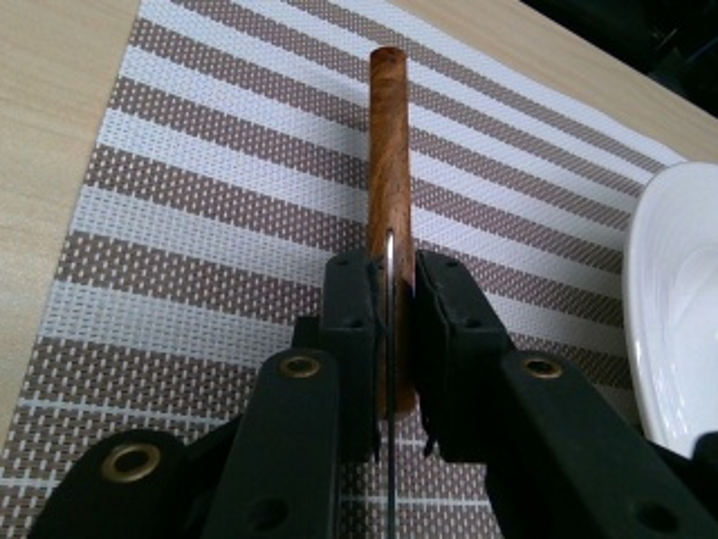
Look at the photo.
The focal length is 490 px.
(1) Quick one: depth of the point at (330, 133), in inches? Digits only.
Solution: 5.8
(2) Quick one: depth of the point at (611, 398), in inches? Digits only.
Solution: 6.1
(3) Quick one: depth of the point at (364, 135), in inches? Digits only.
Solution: 6.0
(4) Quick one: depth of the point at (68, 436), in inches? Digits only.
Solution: 3.3
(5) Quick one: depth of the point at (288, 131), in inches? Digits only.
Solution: 5.5
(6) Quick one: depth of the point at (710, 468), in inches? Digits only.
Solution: 2.3
